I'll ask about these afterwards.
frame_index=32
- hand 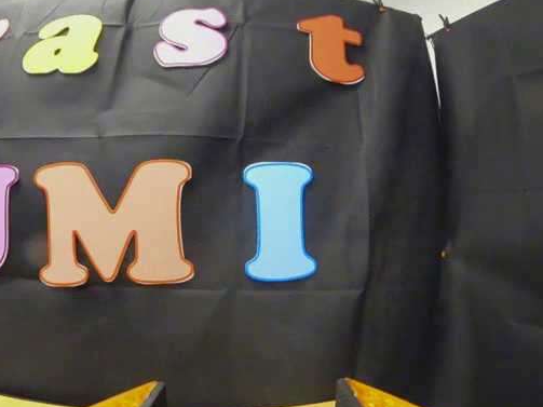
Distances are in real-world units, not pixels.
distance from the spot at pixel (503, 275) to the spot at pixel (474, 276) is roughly 96 millimeters
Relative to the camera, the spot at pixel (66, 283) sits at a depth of 683 millimeters.
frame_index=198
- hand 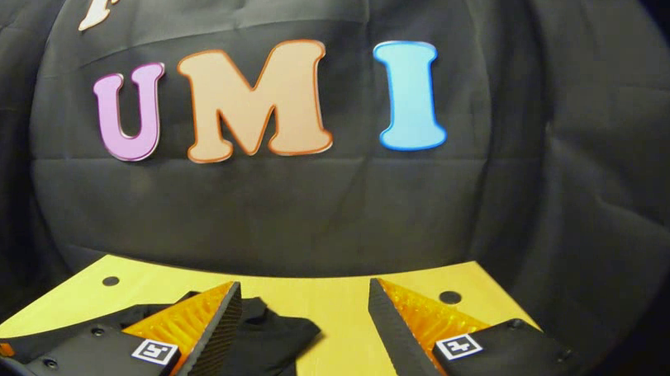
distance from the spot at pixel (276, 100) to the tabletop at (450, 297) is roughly 649 millimeters
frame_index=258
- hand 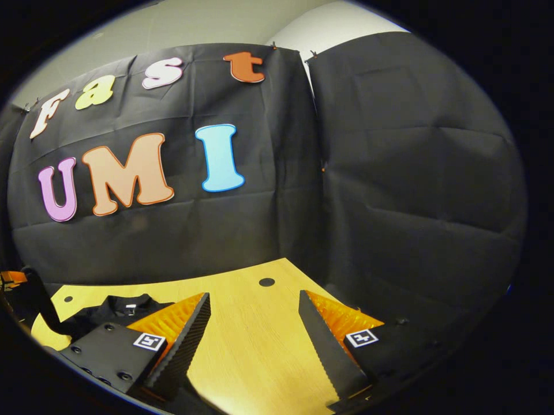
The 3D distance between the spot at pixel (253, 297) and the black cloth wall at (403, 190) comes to 677 millimeters.
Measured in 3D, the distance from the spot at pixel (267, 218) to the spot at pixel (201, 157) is 379 millimeters.
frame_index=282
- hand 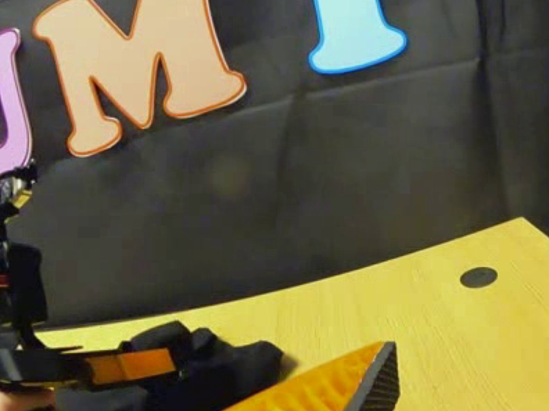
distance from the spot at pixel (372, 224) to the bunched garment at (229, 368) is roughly 385 millimeters
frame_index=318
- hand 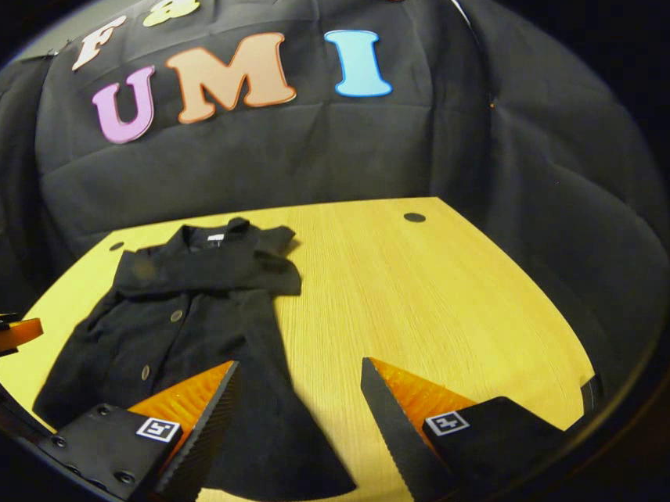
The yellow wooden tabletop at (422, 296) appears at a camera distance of 330 millimeters.
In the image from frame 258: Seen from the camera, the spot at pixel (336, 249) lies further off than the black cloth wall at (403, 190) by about 321 millimeters.
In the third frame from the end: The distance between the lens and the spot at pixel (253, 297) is 501 millimeters.
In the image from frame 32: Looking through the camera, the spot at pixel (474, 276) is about 837 millimeters away.
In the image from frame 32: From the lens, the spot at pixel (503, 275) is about 753 millimeters away.
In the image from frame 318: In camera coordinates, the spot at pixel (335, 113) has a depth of 654 millimeters.
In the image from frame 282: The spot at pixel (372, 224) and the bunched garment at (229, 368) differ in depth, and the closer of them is the bunched garment at (229, 368).
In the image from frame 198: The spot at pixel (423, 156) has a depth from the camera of 633 millimeters.
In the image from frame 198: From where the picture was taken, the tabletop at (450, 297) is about 529 millimeters away.
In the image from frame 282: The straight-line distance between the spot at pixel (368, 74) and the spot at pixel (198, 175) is 342 millimeters.
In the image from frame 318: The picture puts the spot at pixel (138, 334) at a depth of 238 millimeters.
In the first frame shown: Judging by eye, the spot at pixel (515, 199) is 751 millimeters from the camera.
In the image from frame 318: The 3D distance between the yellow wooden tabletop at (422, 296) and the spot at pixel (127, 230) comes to 887 millimeters.
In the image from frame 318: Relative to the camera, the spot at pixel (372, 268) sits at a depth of 395 millimeters.
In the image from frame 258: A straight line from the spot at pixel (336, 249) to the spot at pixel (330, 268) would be 145 millimeters long.
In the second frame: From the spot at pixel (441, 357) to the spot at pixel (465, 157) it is 657 millimeters.
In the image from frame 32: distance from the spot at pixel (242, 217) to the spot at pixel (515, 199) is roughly 686 millimeters
